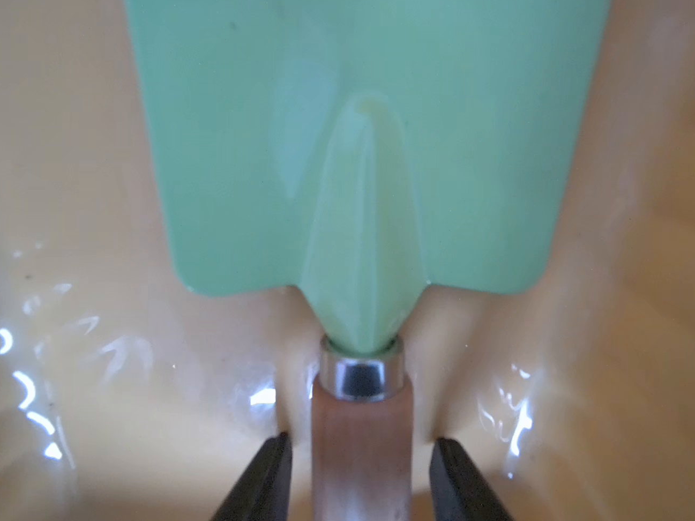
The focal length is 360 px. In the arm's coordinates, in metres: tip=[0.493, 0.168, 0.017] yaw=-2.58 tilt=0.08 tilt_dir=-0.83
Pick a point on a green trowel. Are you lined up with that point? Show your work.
Green trowel: pixel (365, 67)
Spot straight below the gripper: (361, 453)
Gap right in the image ≈ 0.001 m
Gap up in the image ≈ 0.086 m
Image right, in the arm's axes = (cos(yaw), sin(yaw)) = (cos(-2.58), sin(-2.58)) = (-0.846, -0.533)
Image up, in the arm's axes = (-sin(yaw), cos(yaw)) = (0.533, -0.846)
Move = gap right × image right + gap up × image up = 0.001 × (-0.846, -0.533) + 0.086 × (0.533, -0.846) = (0.045, -0.073) m
Target = tip + move = (0.493, 0.168) + (0.045, -0.073) = (0.538, 0.095) m
Length of the move = √(0.045² + (-0.073)²) = 0.086 m
Lined up (within 0.02 m)? 0.086 ≥ 0.02, so no
